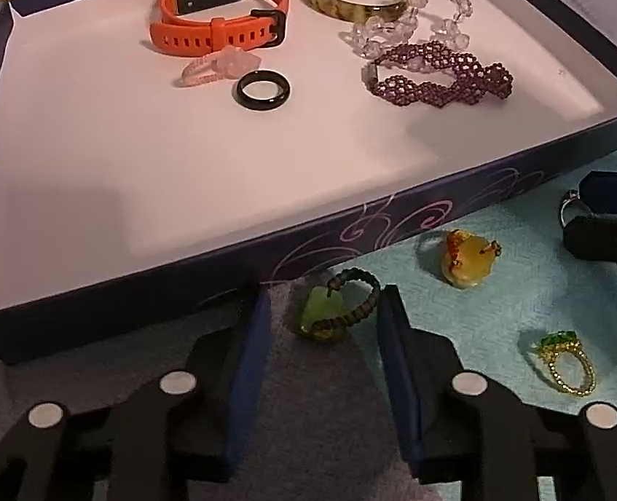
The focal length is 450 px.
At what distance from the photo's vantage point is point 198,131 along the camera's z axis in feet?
0.540

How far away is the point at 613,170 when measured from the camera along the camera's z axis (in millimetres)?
171

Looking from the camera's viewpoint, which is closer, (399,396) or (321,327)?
(399,396)

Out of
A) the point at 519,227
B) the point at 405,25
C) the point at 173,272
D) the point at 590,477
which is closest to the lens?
the point at 590,477

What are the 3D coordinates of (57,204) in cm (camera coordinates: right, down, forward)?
(-9.0, -1.4, 14.2)

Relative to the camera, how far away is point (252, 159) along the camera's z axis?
0.159 meters

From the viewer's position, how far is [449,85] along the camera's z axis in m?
0.189

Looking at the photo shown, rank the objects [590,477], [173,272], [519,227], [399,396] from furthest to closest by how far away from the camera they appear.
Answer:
1. [519,227]
2. [173,272]
3. [399,396]
4. [590,477]

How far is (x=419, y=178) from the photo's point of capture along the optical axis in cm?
16.0

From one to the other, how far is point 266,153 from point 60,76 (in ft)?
0.372

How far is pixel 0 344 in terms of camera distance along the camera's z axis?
10.1 centimetres

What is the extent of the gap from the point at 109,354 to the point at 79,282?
0.026 metres

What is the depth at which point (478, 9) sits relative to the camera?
23.6cm

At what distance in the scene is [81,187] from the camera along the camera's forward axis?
14.7 centimetres

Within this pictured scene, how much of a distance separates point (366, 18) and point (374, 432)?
0.194 meters

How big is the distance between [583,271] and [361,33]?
14.8 centimetres

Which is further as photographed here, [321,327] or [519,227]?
[519,227]

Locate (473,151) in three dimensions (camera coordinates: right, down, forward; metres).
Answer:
(0.067, -0.039, 0.169)

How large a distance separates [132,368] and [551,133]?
0.634ft

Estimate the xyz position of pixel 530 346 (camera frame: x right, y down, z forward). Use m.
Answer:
(0.070, 0.033, 0.129)

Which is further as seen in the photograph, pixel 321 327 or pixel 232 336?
pixel 321 327

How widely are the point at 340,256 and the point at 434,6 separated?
18.5 centimetres

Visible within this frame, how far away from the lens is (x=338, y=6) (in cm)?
20.6
